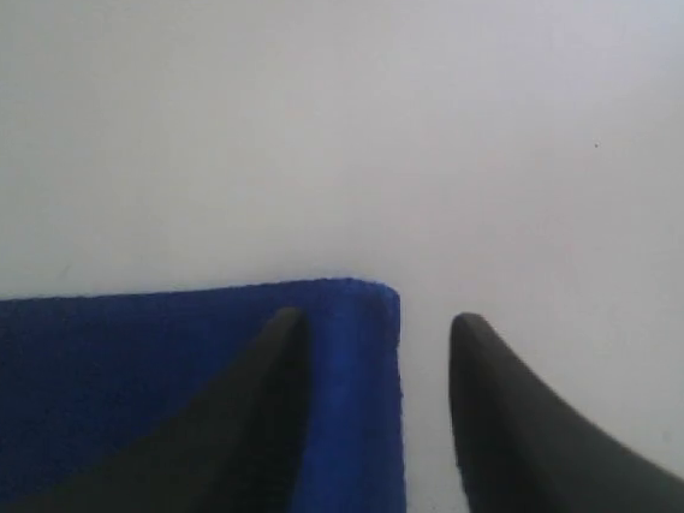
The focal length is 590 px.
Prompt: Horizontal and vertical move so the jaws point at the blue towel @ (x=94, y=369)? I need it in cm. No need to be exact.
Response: left: 7 cm and down: 2 cm

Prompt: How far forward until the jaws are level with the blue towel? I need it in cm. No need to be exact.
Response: around 2 cm

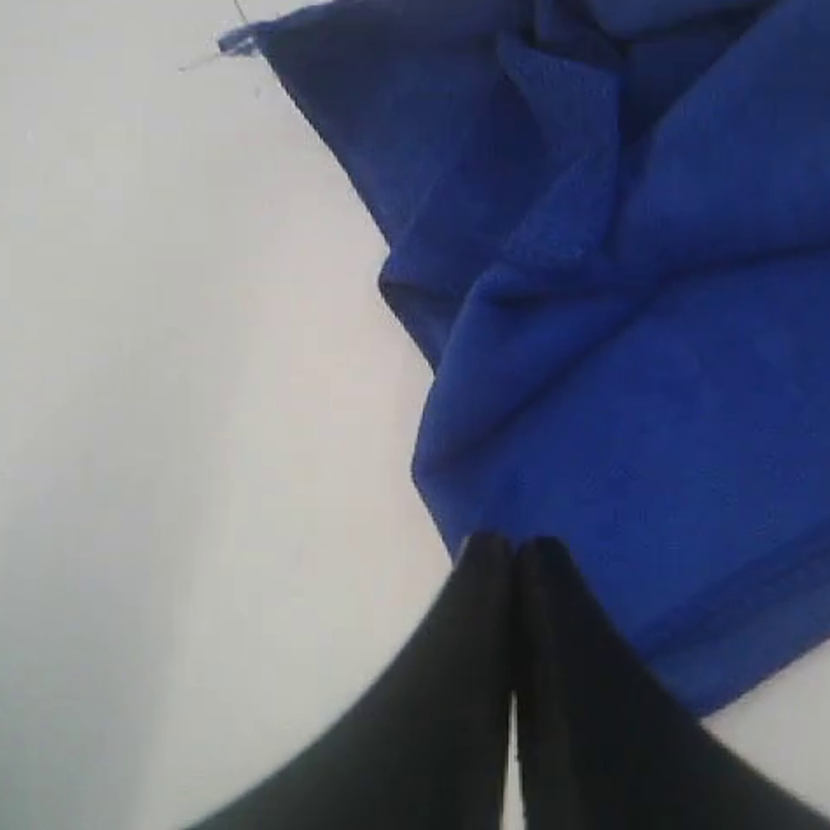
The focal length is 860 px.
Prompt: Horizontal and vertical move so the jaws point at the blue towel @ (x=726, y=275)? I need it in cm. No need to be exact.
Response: right: 6 cm and up: 2 cm

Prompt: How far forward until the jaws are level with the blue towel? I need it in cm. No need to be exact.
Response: around 12 cm

